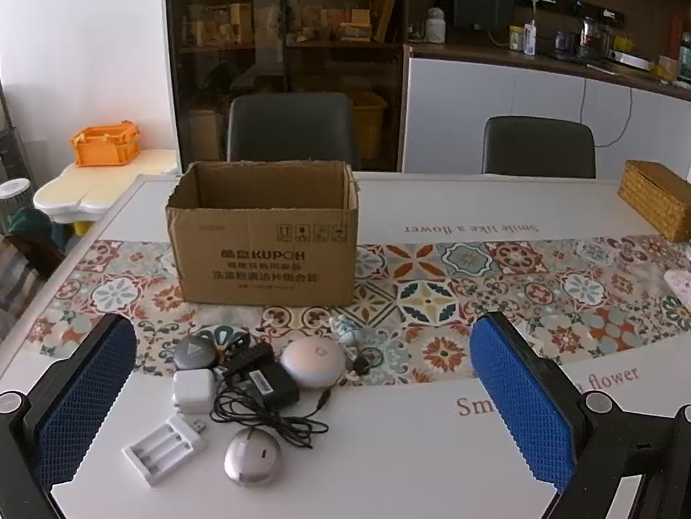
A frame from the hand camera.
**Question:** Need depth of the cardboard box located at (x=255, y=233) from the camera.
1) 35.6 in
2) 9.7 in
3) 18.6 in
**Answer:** 3

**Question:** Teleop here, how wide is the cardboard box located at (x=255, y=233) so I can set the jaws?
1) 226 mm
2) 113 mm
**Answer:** 1

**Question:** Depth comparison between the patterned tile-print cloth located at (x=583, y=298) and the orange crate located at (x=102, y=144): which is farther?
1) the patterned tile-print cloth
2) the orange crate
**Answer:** 2

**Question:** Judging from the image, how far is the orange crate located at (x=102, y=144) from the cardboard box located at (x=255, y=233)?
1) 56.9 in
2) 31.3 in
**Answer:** 1

